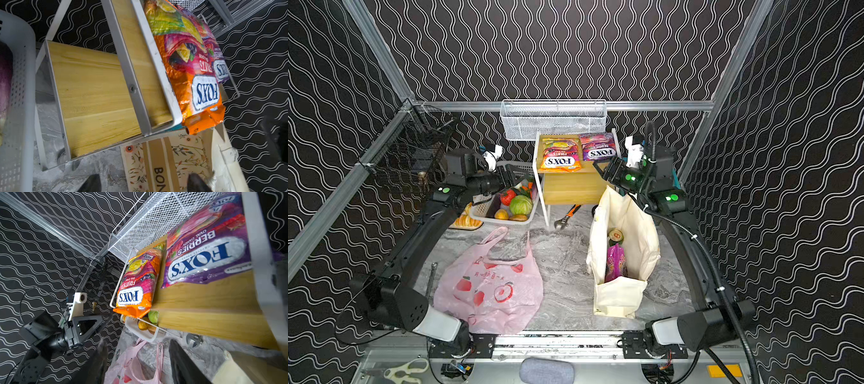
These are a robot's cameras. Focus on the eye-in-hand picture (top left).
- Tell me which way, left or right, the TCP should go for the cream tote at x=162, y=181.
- right
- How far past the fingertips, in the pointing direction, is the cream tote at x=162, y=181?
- 8.0 in
